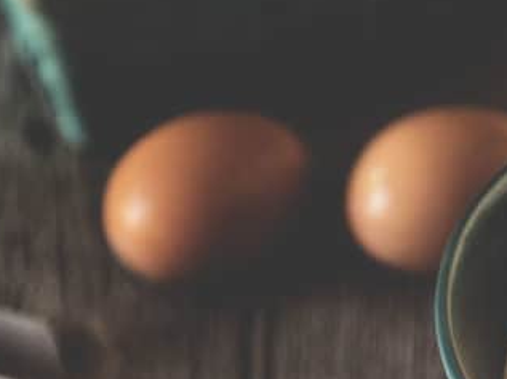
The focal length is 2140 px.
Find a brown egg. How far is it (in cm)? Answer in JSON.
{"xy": [202, 194], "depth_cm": 55.8}
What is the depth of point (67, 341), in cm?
57.1
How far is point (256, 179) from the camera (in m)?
0.564
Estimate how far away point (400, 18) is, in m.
0.660
